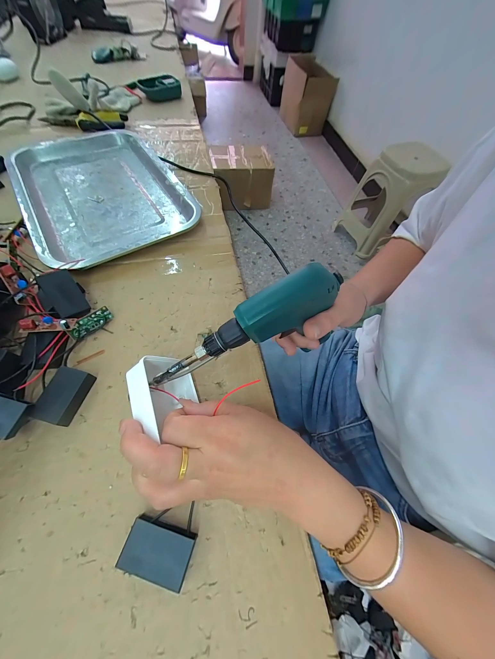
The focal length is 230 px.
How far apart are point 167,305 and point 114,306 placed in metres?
0.06

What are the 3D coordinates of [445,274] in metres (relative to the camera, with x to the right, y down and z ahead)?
(0.167, -0.046, 0.195)

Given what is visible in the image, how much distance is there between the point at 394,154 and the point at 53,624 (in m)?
1.79

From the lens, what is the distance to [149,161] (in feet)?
1.29

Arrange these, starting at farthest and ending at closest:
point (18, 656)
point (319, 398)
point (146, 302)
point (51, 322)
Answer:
point (319, 398) > point (146, 302) > point (51, 322) > point (18, 656)

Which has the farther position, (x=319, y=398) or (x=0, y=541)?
(x=319, y=398)

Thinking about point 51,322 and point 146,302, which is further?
point 146,302

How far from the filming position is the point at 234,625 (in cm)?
15.9

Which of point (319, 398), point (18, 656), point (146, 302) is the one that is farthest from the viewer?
point (319, 398)

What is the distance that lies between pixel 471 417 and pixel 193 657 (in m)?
0.25

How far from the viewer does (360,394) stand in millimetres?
315

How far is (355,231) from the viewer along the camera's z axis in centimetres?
142.4

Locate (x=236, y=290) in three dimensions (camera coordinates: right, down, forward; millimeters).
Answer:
(-14, -49, 293)

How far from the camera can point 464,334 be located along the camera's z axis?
180 millimetres

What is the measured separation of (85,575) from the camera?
166mm

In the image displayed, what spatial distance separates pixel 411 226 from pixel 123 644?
508mm

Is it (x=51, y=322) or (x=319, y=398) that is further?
(x=319, y=398)

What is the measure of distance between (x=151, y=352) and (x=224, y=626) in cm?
21.9

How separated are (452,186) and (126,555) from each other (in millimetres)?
458

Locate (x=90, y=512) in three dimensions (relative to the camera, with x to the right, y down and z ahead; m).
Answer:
(-0.124, 0.146, 0.183)

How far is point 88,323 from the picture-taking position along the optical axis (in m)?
0.25

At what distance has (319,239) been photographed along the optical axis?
5.198 feet

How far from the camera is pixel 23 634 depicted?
152mm
